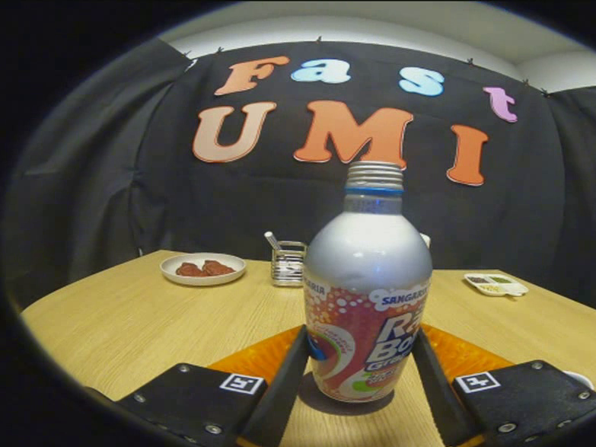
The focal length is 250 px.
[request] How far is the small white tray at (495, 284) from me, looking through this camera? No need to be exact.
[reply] The range from the camera to the small white tray at (495, 284) is 17 inches.
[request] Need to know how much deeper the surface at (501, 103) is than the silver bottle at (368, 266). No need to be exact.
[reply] The depth of the surface at (501, 103) exceeds that of the silver bottle at (368, 266) by 22 inches.
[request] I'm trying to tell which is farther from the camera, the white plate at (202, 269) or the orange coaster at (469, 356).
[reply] Of the white plate at (202, 269) and the orange coaster at (469, 356), the one sitting further away is the white plate.
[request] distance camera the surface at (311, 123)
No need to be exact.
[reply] The camera sees the surface at (311, 123) at a depth of 32 inches.
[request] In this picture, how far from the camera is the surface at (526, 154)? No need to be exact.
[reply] The estimated depth of the surface at (526, 154) from the camera is 25 inches.
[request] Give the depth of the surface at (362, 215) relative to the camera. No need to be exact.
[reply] The camera sees the surface at (362, 215) at a depth of 4 inches.
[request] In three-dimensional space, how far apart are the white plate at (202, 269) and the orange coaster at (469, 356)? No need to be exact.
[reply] The direct distance between the white plate at (202, 269) and the orange coaster at (469, 356) works out to 22 inches.
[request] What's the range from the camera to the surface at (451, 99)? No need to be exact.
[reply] Seen from the camera, the surface at (451, 99) lies at a depth of 27 inches.
